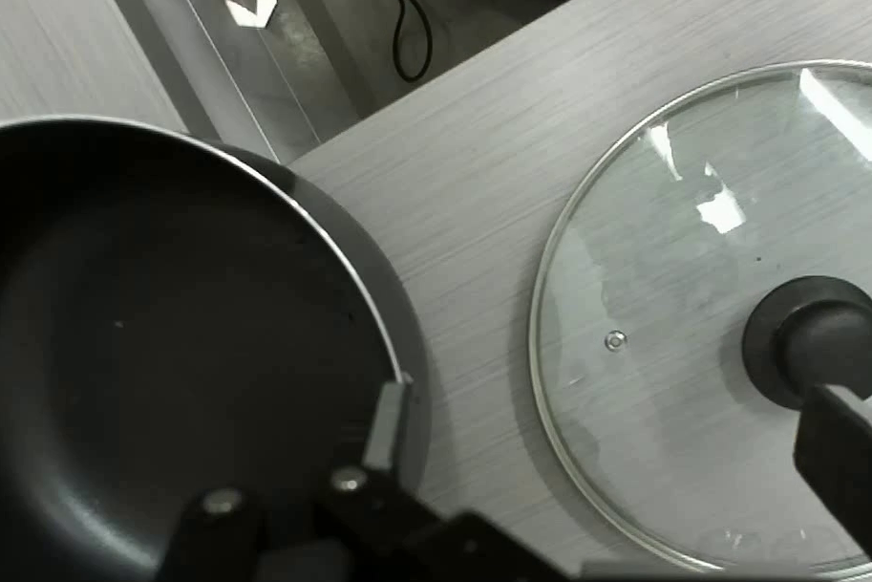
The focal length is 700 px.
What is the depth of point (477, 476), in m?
0.37
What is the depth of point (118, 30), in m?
0.34
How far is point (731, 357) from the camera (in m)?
0.34
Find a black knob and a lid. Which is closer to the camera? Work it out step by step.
Black knob: pixel (817, 335), depth ≈ 27.7 cm
Lid: pixel (812, 235), depth ≈ 33.2 cm
Depths: 27.7 < 33.2
Closer to the camera: black knob
